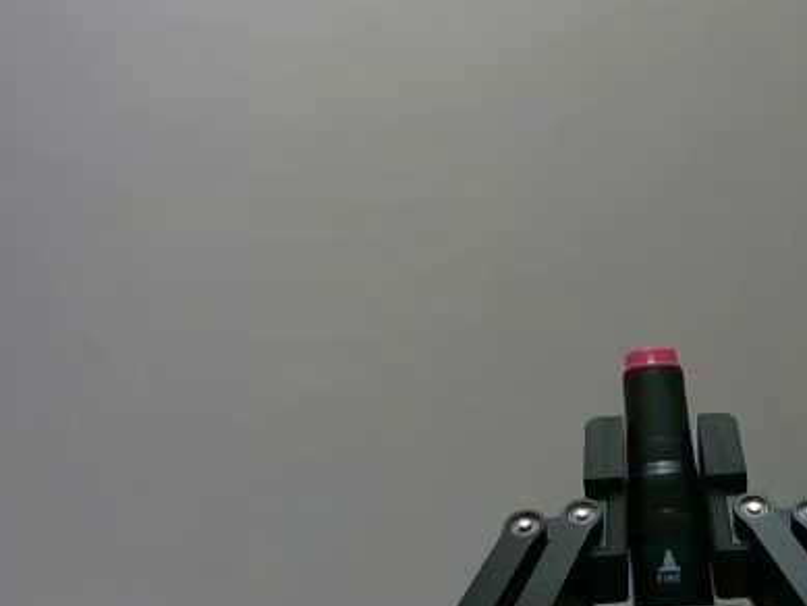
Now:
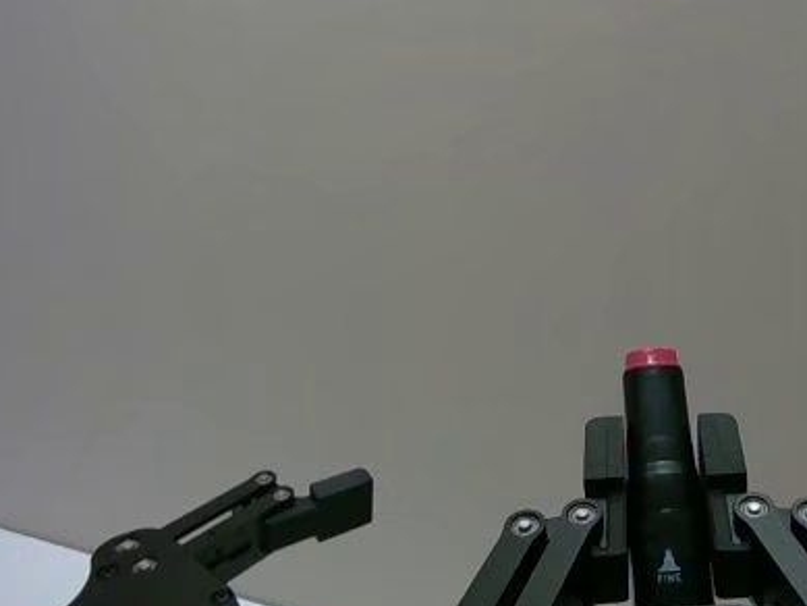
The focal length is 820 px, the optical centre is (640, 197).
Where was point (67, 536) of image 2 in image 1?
out of view
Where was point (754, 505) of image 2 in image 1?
on the gripper
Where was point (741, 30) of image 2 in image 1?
[580, 353]
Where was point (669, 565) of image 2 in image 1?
on the gripper
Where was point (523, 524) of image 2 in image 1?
on the gripper
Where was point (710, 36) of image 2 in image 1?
[553, 354]
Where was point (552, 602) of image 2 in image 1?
on the gripper
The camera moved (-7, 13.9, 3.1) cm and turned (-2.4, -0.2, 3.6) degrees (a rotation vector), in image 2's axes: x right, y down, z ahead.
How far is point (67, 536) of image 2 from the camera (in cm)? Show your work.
Match in image 1: out of view, so can't triangulate
Estimated depth ≈ 57.9 cm
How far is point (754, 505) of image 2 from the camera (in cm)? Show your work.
Match in image 1: it moves with the camera, so can't triangulate
Estimated depth ≈ 13.1 cm
